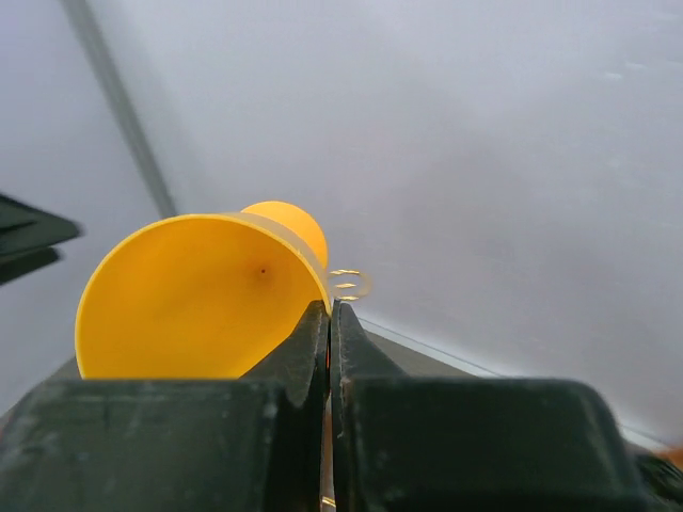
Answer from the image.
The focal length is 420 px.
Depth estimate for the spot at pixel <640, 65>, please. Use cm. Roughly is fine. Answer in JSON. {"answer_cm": 34}
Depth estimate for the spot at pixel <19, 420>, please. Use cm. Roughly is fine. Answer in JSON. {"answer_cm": 3}
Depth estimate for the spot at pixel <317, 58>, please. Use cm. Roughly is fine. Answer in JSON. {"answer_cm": 50}
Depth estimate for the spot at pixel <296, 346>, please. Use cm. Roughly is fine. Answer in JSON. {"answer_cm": 10}
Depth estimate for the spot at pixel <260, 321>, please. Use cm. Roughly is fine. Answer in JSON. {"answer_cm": 19}
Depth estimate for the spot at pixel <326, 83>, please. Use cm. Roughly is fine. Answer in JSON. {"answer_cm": 51}
